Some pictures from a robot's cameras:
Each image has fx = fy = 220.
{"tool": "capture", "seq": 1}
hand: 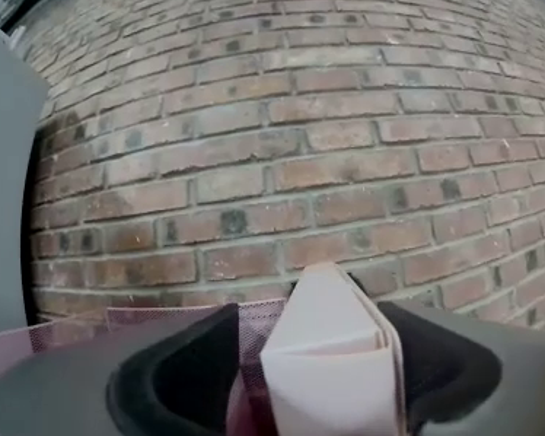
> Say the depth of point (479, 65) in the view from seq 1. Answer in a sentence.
Seen from the camera, point (479, 65) in the view from seq 1 lies at a depth of 0.307 meters.
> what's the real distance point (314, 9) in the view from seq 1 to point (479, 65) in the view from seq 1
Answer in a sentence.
A straight line from point (314, 9) in the view from seq 1 to point (479, 65) in the view from seq 1 would be 0.425 meters long.
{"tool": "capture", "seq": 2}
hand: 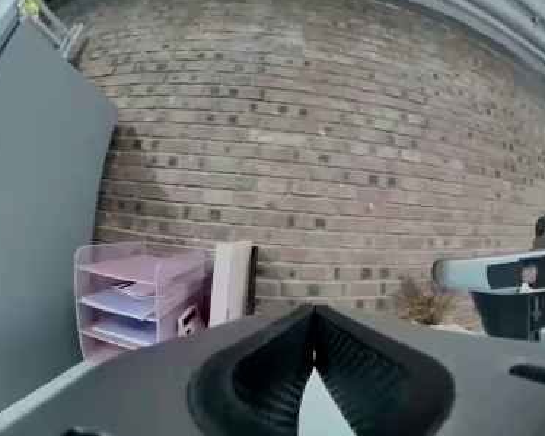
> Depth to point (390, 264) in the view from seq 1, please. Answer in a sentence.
The z-distance from the camera to point (390, 264) in the view from seq 1 is 0.296 meters.
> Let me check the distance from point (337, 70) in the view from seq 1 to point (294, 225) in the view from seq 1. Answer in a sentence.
Taking depth into account, point (337, 70) in the view from seq 1 and point (294, 225) in the view from seq 1 are 0.295 meters apart.
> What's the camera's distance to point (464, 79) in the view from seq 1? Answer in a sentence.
Point (464, 79) in the view from seq 1 lies at roughly 0.309 meters from the camera.
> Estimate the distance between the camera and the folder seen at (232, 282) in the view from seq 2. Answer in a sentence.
The distance from the camera to the folder seen at (232, 282) in the view from seq 2 is 0.518 meters.
